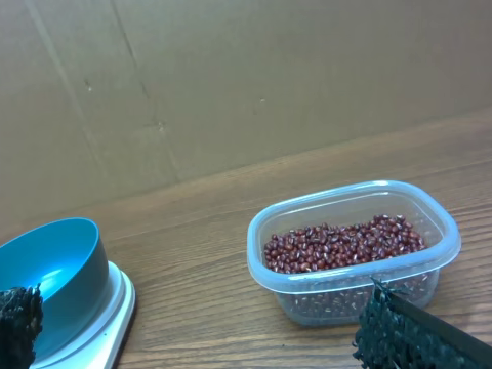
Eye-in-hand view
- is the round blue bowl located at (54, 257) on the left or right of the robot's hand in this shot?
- Left
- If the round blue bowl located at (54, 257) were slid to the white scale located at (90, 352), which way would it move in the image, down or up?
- Down
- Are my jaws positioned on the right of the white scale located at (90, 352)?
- Yes
